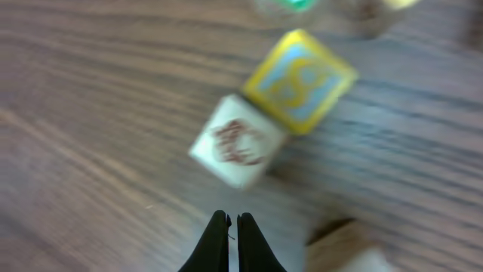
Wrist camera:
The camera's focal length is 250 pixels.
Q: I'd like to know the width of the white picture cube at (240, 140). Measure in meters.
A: 0.031
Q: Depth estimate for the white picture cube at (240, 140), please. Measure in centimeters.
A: 10.1
